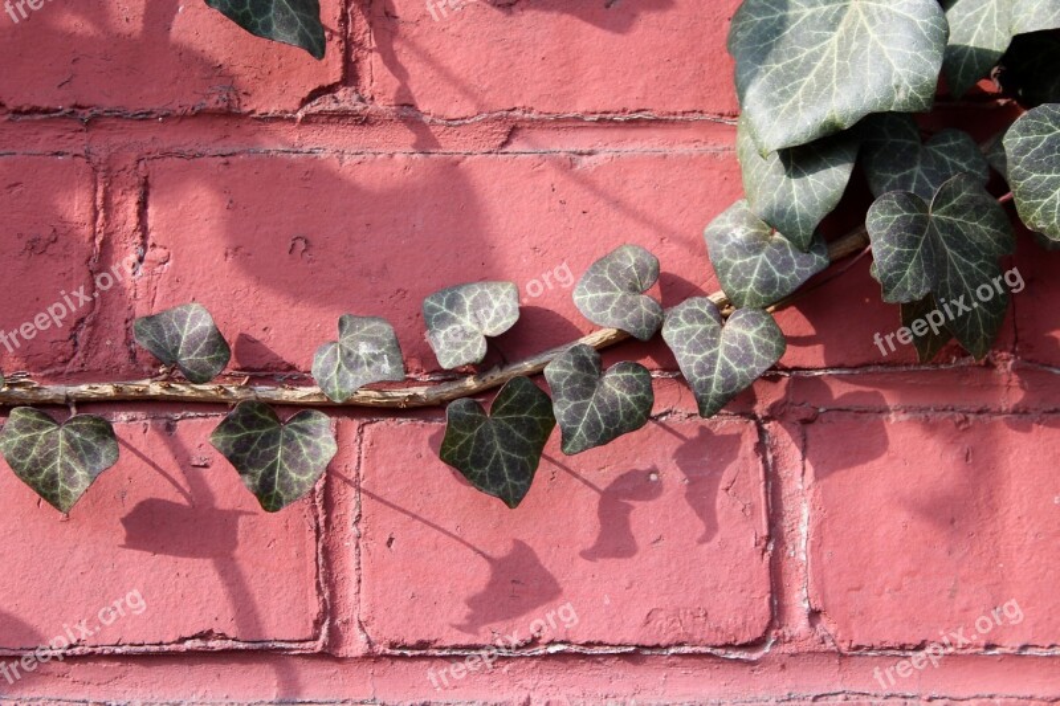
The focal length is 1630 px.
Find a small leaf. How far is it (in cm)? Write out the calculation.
Position in the image: (916, 156)
Edge pixels: (863, 150), (989, 166)
Size in pixels = sqrt((989 - 863)^2 + (166 - 150)^2) = 127 px
Real size: about 3.7 cm
Depth = focal length * real size / size in pixels = 1630 * 3.7 / 127 = 47.5 cm
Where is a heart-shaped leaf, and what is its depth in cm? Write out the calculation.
Position in the image: (945, 256)
Edge pixels: (899, 191), (997, 333)
Size in pixels = sqrt((997 - 899)^2 + (333 - 191)^2) = 173 px
Real size: about 4.9 cm
Depth = focal length * real size / size in pixels = 1630 * 4.9 / 173 = 46.2 cm
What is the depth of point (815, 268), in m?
0.469
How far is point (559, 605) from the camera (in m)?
0.477
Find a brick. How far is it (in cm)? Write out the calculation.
Position in the image: (567, 543)
Edge pixels: (365, 551), (766, 535)
Size in pixels = sqrt((766 - 365)^2 + (551 - 535)^2) = 401 px
Real size: about 11.8 cm
Depth = focal length * real size / size in pixels = 1630 * 11.8 / 401 = 48.0 cm
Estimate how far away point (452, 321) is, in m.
0.475
